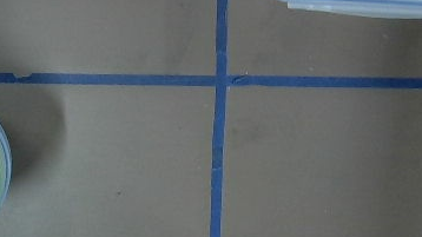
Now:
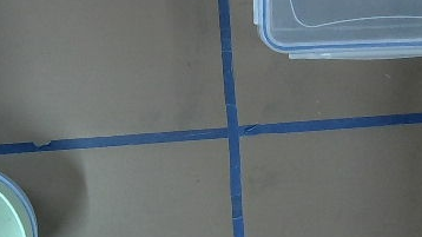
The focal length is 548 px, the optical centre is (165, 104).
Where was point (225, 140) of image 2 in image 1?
[212, 89]
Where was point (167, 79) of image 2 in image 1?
[158, 19]
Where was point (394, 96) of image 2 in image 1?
[389, 58]
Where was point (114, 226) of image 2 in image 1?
[91, 167]
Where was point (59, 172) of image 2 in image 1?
[37, 107]
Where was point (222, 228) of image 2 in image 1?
[200, 177]
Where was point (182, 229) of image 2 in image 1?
[159, 175]
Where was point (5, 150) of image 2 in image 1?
out of view
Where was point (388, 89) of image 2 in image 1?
[384, 50]
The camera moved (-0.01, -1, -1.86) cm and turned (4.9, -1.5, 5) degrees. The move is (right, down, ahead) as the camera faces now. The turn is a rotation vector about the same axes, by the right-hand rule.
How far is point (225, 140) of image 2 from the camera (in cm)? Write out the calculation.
In image 1: (212, 89)
Lens distortion: small
Without the rotation = (212, 89) rotated by (-4.9, 1.5, -5) degrees = (227, 131)
Disparity in y = 131 - 140 = -9 px, too small to triangulate
Depth ≈ 52.1 cm
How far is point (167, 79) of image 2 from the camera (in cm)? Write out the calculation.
In image 1: (158, 19)
Lens distortion: small
Without the rotation = (158, 19) rotated by (-4.9, 1.5, -5) degrees = (167, 67)
Disparity in y = 67 - 79 = -12 px
Pixels from centre = 67 - 104 = -37 px
Depth = (focal length · move down - pixels from centre · move ahead) / disparity = (548 · (-1) - (-37) · (-1.86)) / (-12) = (-548 - 68.82) / (-12) = -616.82 / (-12) = 51.4 cm
